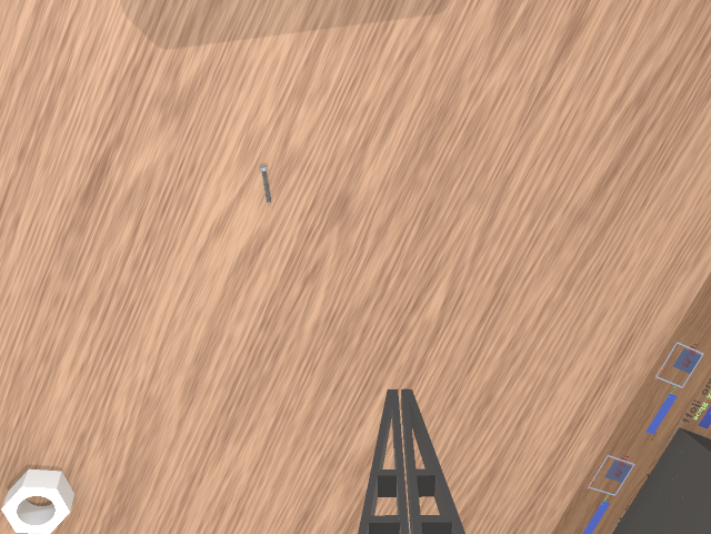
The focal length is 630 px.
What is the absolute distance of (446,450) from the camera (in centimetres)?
45.1

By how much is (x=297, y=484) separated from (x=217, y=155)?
0.227 meters

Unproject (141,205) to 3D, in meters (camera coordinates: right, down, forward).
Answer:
(-0.117, -0.034, 0.348)

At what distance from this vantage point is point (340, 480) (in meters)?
0.438

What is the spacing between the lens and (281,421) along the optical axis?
0.412 m

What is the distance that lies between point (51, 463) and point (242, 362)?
0.129 metres

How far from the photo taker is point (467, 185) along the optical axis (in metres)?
0.390

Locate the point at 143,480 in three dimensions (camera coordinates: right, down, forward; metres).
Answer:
(-0.134, 0.135, 0.402)

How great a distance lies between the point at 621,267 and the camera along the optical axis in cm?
43.7

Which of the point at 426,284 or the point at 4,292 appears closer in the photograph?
the point at 4,292

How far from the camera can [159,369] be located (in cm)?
38.1

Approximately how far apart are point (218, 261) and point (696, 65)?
1.056 feet

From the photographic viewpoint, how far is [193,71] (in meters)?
0.332

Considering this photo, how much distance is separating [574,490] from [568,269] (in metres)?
0.186

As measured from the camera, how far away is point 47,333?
1.174 feet
